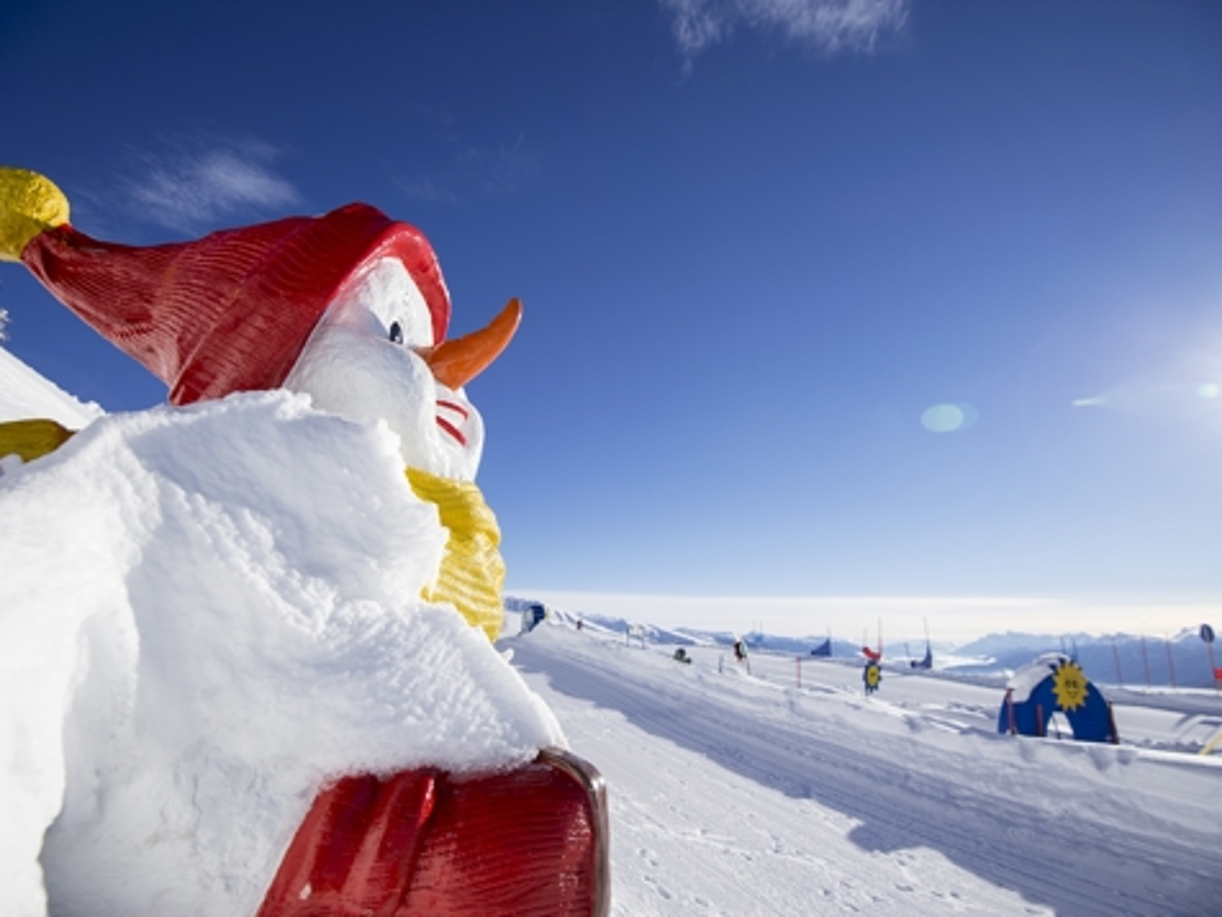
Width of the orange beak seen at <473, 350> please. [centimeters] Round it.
Just about 6 cm.
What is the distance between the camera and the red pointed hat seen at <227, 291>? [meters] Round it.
Maybe 1.01 m.
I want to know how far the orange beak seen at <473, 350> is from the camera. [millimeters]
Maybe 1185 mm.
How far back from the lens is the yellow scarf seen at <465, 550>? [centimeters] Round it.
Maybe 106 cm.
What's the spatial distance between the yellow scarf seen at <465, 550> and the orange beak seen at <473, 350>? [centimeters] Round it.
roughly 34 cm
